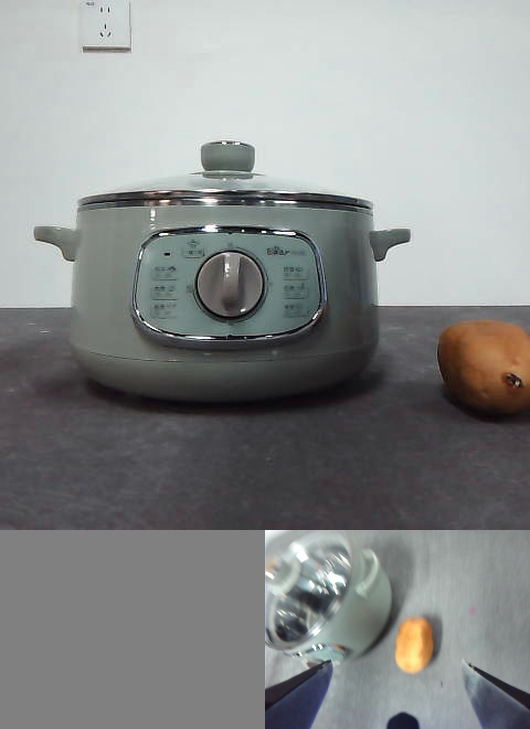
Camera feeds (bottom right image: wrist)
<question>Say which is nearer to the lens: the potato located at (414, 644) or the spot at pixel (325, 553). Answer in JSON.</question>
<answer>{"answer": "potato located at (414, 644)"}</answer>
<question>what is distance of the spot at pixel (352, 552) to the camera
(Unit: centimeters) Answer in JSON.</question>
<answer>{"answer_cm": 28.6}</answer>
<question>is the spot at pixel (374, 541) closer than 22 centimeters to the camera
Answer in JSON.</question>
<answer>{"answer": false}</answer>
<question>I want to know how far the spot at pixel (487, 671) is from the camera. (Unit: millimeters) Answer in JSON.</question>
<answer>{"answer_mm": 273}</answer>
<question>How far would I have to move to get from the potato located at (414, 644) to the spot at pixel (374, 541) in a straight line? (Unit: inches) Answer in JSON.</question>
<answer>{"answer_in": 13.4}</answer>
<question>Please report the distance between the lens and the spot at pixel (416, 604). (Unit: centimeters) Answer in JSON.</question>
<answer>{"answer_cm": 36.8}</answer>
